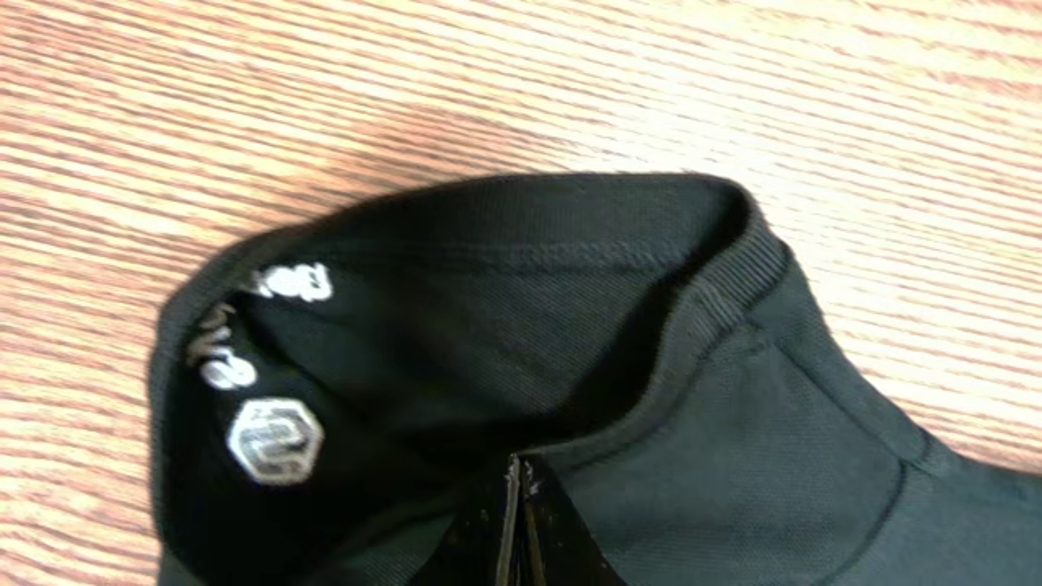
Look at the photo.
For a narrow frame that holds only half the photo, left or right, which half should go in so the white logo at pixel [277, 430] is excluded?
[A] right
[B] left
A
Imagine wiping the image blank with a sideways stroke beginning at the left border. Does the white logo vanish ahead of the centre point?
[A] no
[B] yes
B
